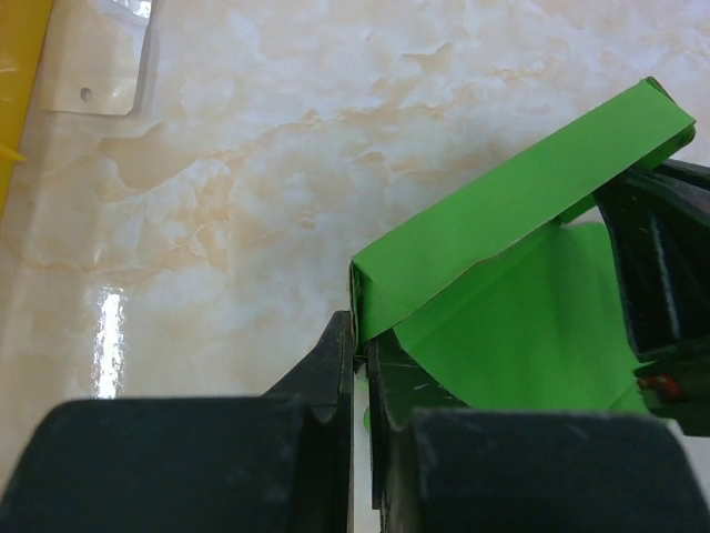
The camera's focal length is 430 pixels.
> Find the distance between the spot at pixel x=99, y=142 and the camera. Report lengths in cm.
I'd say 19.5 cm.
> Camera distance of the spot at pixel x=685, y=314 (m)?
Close to 0.141 m.
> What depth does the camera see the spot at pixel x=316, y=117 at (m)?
Roughly 0.210 m from the viewpoint.
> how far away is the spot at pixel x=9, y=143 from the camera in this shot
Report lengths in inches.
It's about 7.1 in away.
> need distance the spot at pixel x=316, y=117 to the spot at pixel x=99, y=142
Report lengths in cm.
Just about 10.0 cm.
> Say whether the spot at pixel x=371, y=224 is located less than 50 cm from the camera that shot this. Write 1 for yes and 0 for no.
1
